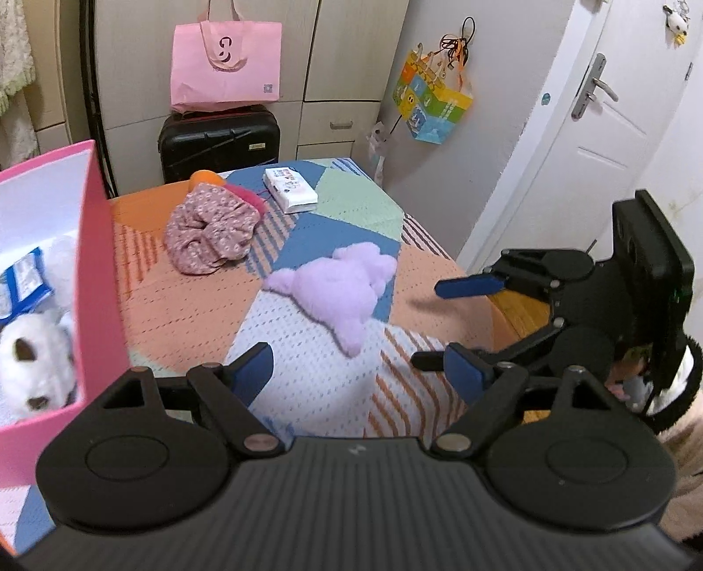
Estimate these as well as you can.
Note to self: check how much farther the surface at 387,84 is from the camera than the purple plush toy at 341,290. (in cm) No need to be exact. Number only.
86
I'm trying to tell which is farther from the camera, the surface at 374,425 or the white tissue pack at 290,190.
white tissue pack at 290,190
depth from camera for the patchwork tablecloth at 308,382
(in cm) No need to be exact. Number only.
24
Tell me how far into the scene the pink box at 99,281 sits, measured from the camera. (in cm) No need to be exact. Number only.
19
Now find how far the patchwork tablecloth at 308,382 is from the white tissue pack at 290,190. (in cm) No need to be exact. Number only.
23
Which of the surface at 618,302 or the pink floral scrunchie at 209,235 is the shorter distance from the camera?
surface at 618,302
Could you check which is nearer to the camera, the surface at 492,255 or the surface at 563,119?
surface at 563,119
